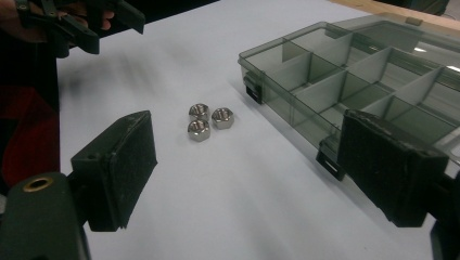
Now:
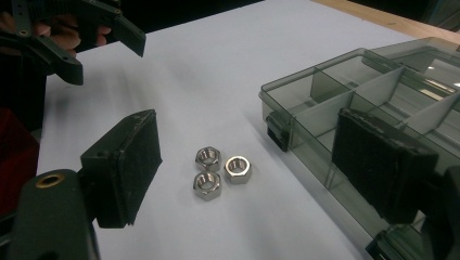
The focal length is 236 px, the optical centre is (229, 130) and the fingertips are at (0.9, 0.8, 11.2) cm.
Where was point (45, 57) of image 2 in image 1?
[69, 32]
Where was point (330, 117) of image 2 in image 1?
[295, 74]
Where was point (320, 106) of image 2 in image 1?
[285, 64]
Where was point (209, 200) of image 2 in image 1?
[200, 140]
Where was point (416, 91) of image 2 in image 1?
[366, 53]
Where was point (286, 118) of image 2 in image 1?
[258, 75]
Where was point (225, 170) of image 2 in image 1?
[212, 119]
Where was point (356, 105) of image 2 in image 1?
[317, 64]
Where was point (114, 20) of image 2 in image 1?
[117, 4]
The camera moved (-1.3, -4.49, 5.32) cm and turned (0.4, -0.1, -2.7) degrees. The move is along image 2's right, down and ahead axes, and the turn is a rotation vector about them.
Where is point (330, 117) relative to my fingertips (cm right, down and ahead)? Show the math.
Match in image 1: (295, 74)
Lens distortion: small
Corrected for the turn = (295, 74) rotated by (-0.4, 0.1, 2.7) degrees = (298, 79)
Disparity in y = 79 − 117 = -38 px
Pixels from centre = 79 − 130 = -51 px
Depth = (focal length × move down − pixels from centre × move ahead) / disparity = (236 × (-4.49) − (-51) × 5.32) / (-38) = (-1059.64 − (-271.32)) / (-38) = -788.32 / (-38) = 20.7 cm
Right of the camera = (x − centre x) × depth / focal length = (330 − 229) × 20.7 / 236 = 8.9 cm
Down from the camera = (y − centre y) × depth / focal length = (117 − 130) × 20.7 / 236 = -1.1 cm
Offset = (right, down, depth) − fingertips = (8.9, -1.1, 20.7) − (0.9, 0.8, 11.2) = (8.0, -1.9, 9.5) cm
Is that point where the fingertips would close? no
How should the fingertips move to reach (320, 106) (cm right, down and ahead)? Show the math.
Match in image 1: (285, 64)
Lens distortion: small
Corrected for the turn = (285, 64) rotated by (-0.4, 0.1, 2.7) degrees = (288, 68)
Disparity in y = 68 − 106 = -38 px
Pixels from centre = 68 − 130 = -62 px
Depth = (focal length × move down − pixels from centre × move ahead) / disparity = (236 × (-4.49) − (-62) × 5.32) / (-38) = (-1059.64 − (-329.84)) / (-38) = -729.8 / (-38) = 19.2 cm
Right of the camera = (x − centre x) × depth / focal length = (320 − 229) × 19.2 / 236 = 7.4 cm
Down from the camera = (y − centre y) × depth / focal length = (106 − 130) × 19.2 / 236 = -2.0 cm
Offset = (right, down, depth) − fingertips = (7.4, -2.0, 19.2) − (0.9, 0.8, 11.2) = (6.5, -2.8, 8.0) cm
Is that point where the fingertips would close? no
